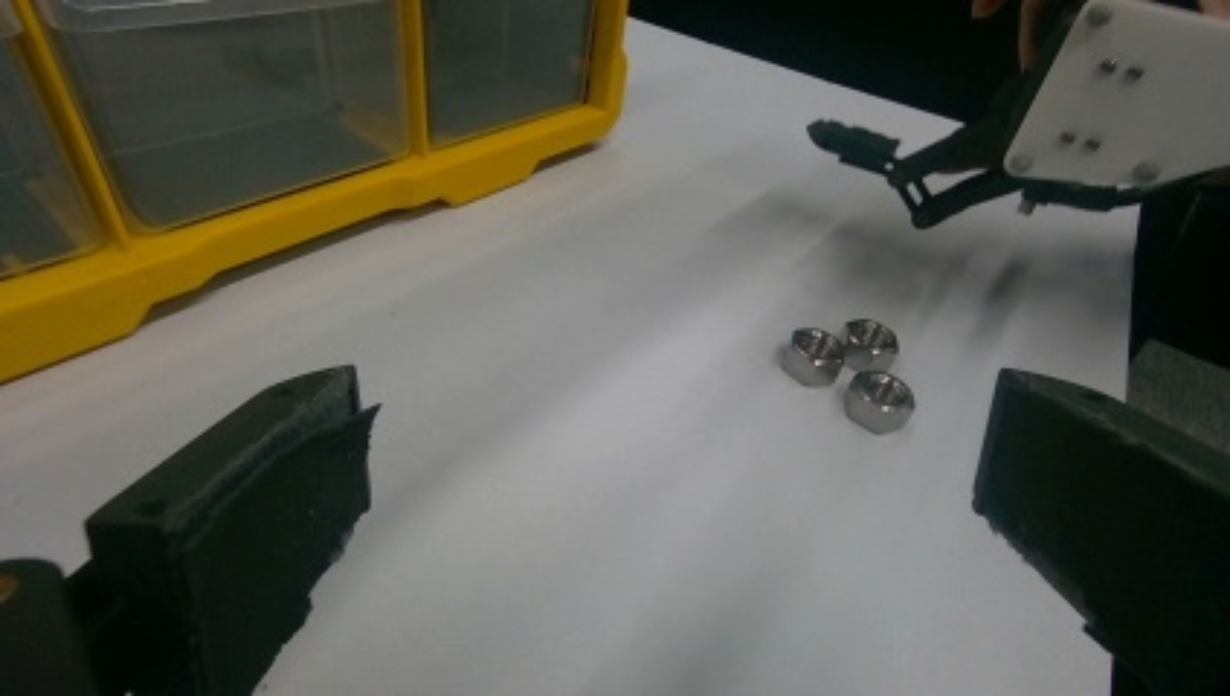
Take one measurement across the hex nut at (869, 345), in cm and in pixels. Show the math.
Actual size ≈ 2.1 cm
Endpoints: (845, 345), (897, 345)
Size in pixels = 897 - 845 = 52 px
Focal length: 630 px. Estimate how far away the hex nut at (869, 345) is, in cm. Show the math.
Distance = focal length · actual size / size in pixels = 630 · 2.1 / 52 = 25.4 cm
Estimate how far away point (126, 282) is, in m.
0.203
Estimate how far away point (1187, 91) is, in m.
0.184
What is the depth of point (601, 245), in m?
0.298
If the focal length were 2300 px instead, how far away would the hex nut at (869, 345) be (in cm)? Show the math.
Distance = focal length · actual size / size in pixels = 2300 · 2.1 / 52 = 92.9 cm
